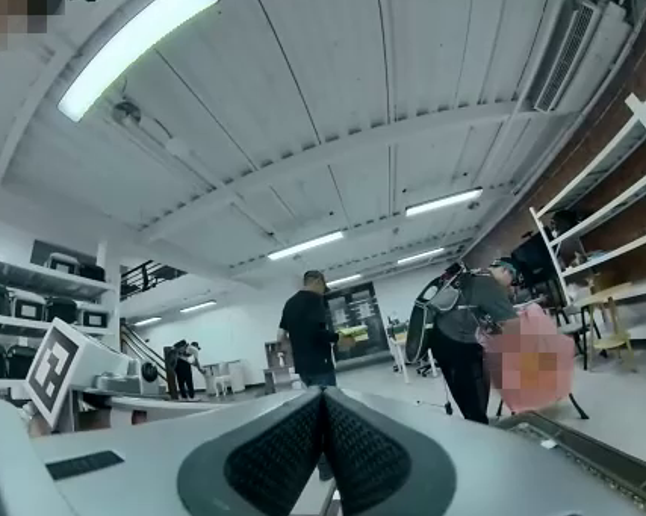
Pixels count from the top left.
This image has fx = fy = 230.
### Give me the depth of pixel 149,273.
The camera's distance to pixel 149,273 comes out to 534 cm.

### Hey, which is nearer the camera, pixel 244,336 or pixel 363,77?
In this photo, of pixel 244,336 and pixel 363,77, the one closer to the camera is pixel 363,77.

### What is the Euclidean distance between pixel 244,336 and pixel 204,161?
The vector from pixel 244,336 to pixel 204,161 has a length of 380 cm.

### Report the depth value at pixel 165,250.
The depth of pixel 165,250 is 309 cm.

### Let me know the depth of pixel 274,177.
Pixel 274,177 has a depth from the camera of 229 cm.

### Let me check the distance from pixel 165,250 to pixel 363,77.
From pixel 165,250 to pixel 363,77 it is 338 cm.

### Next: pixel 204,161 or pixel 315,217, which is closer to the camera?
For pixel 204,161 versus pixel 315,217, closer to the camera is pixel 204,161.

